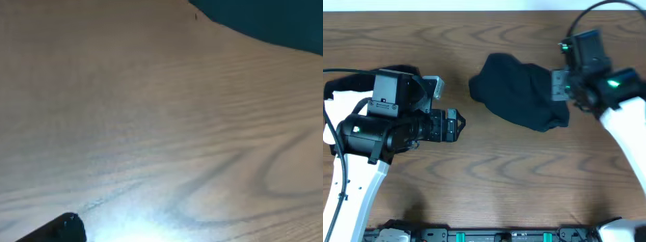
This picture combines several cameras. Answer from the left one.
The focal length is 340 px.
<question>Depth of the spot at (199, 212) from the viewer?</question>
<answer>approximately 33.8 centimeters</answer>
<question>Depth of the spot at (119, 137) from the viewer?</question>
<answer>approximately 32.2 centimeters</answer>
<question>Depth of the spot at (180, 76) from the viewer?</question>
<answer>approximately 33.3 centimeters</answer>
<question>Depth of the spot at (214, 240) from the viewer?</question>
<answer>approximately 34.2 centimeters</answer>
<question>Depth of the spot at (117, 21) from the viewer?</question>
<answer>approximately 32.0 centimeters</answer>
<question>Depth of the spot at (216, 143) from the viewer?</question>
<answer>approximately 34.1 centimeters</answer>
